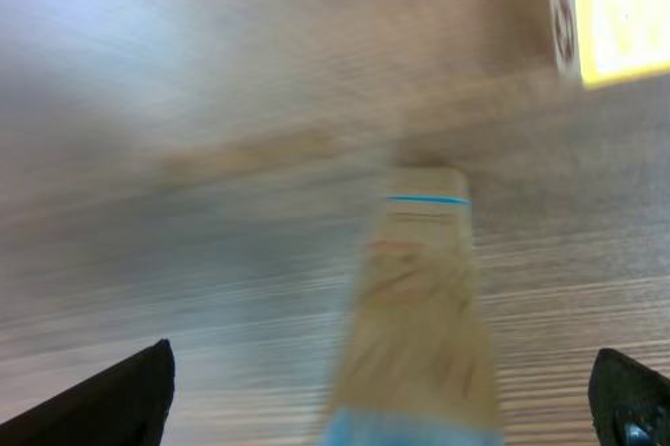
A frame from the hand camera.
Centering the tool tip on the yellow cube near (626, 21) calls for a sideways translation of 65 millimetres right.
Seen from the camera, the yellow cube near (626, 21) lies at a depth of 114 millimetres.
Centering the tool tip on the tower near (413, 292) calls for a sideways translation of 7 millimetres right.
